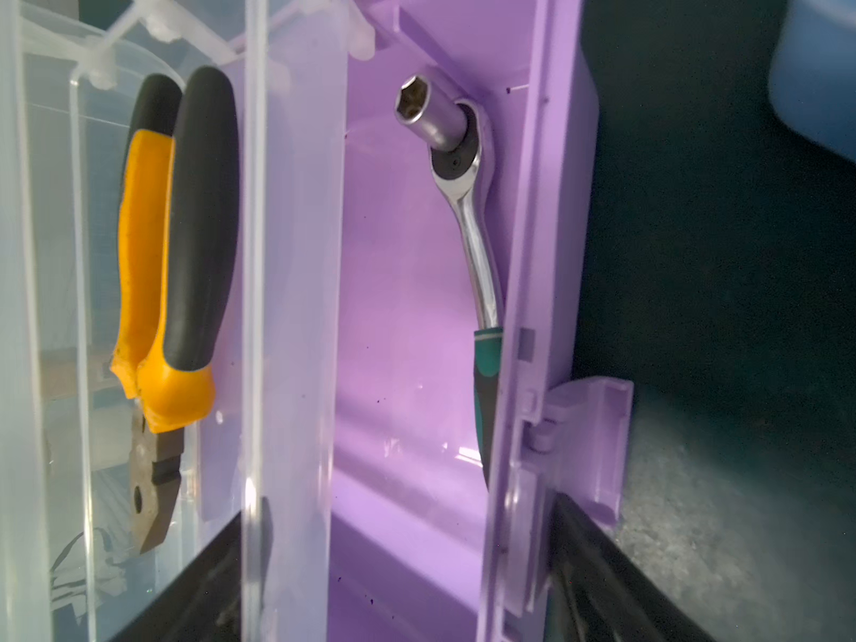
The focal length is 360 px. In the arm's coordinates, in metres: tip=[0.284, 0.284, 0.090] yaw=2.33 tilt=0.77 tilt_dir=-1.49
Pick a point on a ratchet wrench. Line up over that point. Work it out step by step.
Ratchet wrench: pixel (468, 223)
Spot straight below the gripper: (480, 459)
Gap right in the picture ~ -0.004 m
Gap up in the picture ~ 0.084 m
Picture right, in the arm's axes = (cos(yaw), sin(yaw)) = (cos(2.33), sin(2.33)) = (-0.688, 0.725)
Picture up, in the arm's axes = (-sin(yaw), cos(yaw)) = (-0.725, -0.688)
Move = gap right * picture right + gap up * picture up = -0.004 * (-0.688, 0.725) + 0.084 * (-0.725, -0.688) = (-0.058, -0.061) m
New position = tip + move = (0.284, 0.284) + (-0.058, -0.061) = (0.226, 0.223) m
Distance to move = sqrt((-0.058)**2 + (-0.061)**2) = 0.084 m
Lined up before moving (within 0.02 m)? 0.084 >= 0.02, so no
